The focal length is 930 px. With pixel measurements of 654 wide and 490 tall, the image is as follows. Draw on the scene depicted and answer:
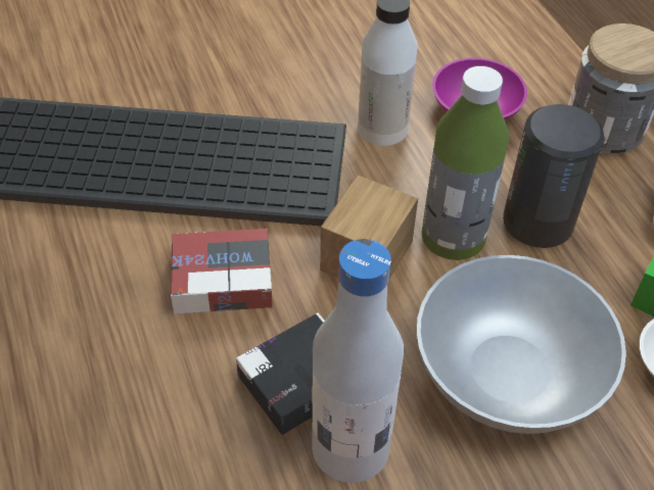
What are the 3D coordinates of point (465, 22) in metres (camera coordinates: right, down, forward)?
(0.159, -0.255, 1.063)

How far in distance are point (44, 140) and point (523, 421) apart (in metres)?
0.524

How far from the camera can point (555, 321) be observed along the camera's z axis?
77.7cm

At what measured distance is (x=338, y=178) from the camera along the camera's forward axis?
2.897 ft

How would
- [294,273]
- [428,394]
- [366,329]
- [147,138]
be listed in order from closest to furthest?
[366,329] < [428,394] < [294,273] < [147,138]

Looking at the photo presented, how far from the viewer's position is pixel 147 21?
1055mm

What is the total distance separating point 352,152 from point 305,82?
0.117 metres

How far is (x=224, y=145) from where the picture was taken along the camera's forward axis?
903mm

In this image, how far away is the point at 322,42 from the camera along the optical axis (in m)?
1.036

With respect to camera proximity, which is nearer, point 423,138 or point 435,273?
point 435,273

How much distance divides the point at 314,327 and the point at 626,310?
0.904 ft

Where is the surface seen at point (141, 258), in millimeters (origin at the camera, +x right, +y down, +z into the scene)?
(-167, 12, 832)

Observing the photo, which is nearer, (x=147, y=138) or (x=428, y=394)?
(x=428, y=394)

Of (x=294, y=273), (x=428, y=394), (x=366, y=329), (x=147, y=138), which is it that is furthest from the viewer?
(x=147, y=138)

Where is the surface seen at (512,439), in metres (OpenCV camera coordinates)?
(0.145, 0.152, 0.722)

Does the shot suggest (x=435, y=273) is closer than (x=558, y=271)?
No

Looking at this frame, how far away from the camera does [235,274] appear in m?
0.788

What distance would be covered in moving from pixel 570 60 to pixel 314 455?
0.557m

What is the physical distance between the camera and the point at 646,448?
0.719 m

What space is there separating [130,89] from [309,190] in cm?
24.8

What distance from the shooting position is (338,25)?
3.467 feet

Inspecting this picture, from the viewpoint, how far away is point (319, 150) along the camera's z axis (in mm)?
903

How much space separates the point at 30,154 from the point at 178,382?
0.965ft
